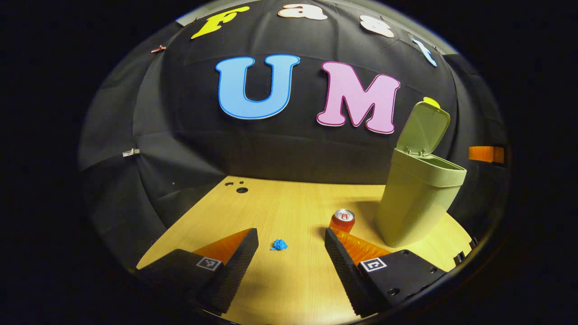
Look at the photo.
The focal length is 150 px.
Say the depth of the spot at (244, 229).
1: 1860 mm 2: 385 mm 3: 846 mm
2
I need to know: is the spot at (235, 220) over 240 mm from the camera?
1: Yes 2: No
1
Quick one: the spot at (309, 249) or the spot at (244, 148), which is farther out from the camera?
1: the spot at (309, 249) 2: the spot at (244, 148)
2
How far away from the viewer does the spot at (318, 138) sit?
1: 564 mm 2: 1006 mm
1
Range to the spot at (381, 103)?
1: 99 mm 2: 214 mm 3: 464 mm 4: 46 mm
3
